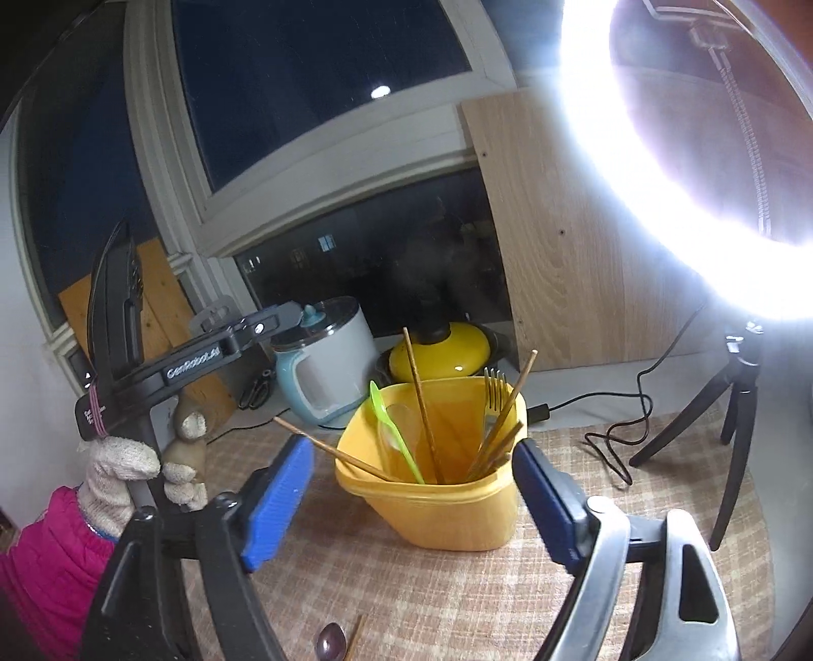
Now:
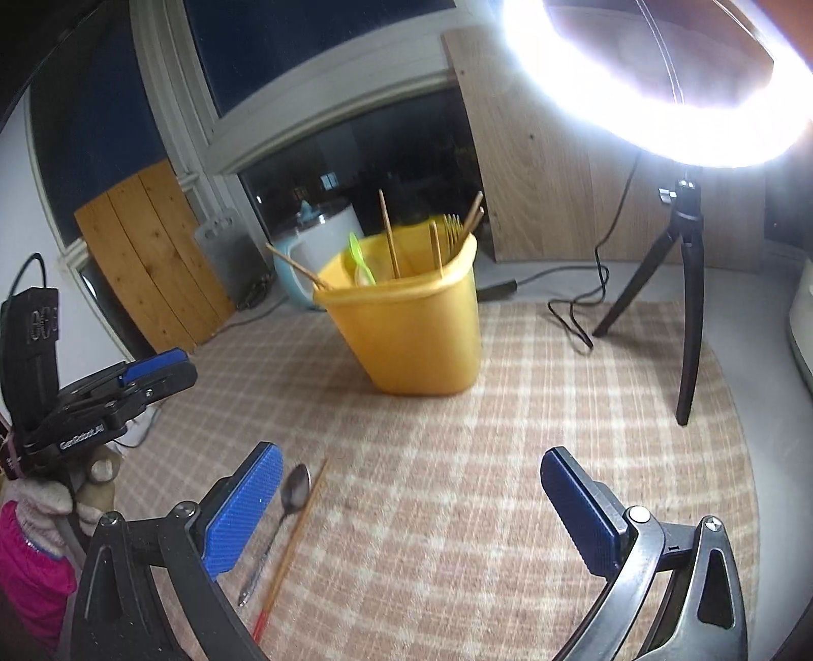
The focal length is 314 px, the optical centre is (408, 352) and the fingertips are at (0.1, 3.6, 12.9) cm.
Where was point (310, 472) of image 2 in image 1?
[344, 629]
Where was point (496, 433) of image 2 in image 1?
[538, 590]
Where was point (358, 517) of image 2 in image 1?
out of view
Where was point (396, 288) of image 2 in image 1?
[443, 492]
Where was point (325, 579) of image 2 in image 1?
out of view
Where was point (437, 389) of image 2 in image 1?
[474, 548]
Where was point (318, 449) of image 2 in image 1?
[349, 604]
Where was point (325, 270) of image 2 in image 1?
[347, 432]
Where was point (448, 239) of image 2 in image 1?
[488, 395]
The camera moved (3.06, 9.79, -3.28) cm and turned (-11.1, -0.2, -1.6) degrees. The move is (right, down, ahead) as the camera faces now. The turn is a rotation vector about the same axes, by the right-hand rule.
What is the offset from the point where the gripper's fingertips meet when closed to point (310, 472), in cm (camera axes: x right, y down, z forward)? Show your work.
Match in image 1: (344, 629)
Lens distortion: too large to triangulate
Depth by eye ≈ 29.2 cm
Right of the camera ≈ -9.9 cm
Down from the camera ≈ 12.1 cm
From the fingertips = (right, down, depth) - fingertips = (-9.9, 12.1, 29.2) - (0.1, 3.6, 12.9) = (-10.0, 8.5, 16.3) cm
Between the fingers? no
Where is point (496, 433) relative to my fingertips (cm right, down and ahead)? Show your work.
Match in image 1: (538, 590)
Lens distortion: too large to triangulate
Depth by eye ≈ 26.9 cm
Right of the camera ≈ 7.9 cm
Down from the camera ≈ 7.3 cm
From the fingertips = (right, down, depth) - fingertips = (7.9, 7.3, 26.9) - (0.1, 3.6, 12.9) = (7.8, 3.7, 14.0) cm
Between the fingers? no
